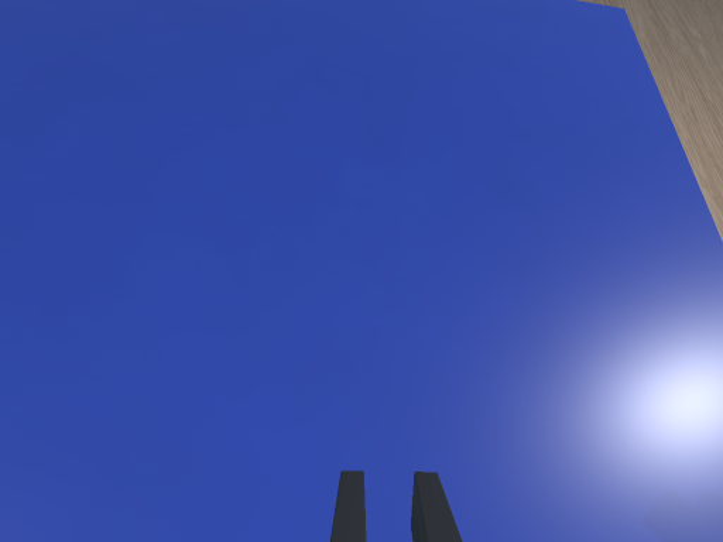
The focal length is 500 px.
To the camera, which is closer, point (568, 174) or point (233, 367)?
point (233, 367)

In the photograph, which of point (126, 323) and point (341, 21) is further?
point (341, 21)

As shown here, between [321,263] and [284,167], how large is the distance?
0.292 ft

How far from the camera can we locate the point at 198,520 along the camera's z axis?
214 mm

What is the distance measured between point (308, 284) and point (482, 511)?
150 mm

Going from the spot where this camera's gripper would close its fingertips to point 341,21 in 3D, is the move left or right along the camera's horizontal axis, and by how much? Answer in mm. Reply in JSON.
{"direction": "left", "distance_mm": 26}

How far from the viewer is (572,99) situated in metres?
0.445

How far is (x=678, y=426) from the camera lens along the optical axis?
0.869 feet

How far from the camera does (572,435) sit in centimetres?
25.6

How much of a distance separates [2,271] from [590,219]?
374 mm

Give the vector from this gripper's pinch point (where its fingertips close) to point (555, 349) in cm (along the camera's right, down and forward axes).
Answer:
(10.6, -0.7, 17.2)

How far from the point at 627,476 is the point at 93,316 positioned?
0.287m

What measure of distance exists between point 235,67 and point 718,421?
42.1 centimetres

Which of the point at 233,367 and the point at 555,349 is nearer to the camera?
the point at 233,367

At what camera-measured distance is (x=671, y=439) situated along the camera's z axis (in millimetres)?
260

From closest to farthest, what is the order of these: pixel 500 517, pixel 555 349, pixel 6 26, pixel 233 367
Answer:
pixel 500 517, pixel 233 367, pixel 555 349, pixel 6 26

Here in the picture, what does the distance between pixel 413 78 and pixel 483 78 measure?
67 mm

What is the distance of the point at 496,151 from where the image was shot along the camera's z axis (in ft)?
1.276

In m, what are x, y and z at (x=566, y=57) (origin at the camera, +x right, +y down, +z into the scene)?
(0.203, -0.211, 0.490)

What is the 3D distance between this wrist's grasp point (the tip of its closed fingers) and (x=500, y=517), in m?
0.142

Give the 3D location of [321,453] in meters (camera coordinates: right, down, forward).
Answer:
(-0.019, 0.087, 0.237)

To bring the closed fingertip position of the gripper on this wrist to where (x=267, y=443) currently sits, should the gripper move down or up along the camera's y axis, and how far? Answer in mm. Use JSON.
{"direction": "down", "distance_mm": 30}

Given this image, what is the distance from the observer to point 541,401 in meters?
0.265

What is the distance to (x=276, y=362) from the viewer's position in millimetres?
262

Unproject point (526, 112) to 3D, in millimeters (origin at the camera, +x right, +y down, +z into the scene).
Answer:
(141, -136, 426)

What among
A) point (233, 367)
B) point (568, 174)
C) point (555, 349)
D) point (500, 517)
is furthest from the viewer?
point (568, 174)

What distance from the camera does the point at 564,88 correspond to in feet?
1.494
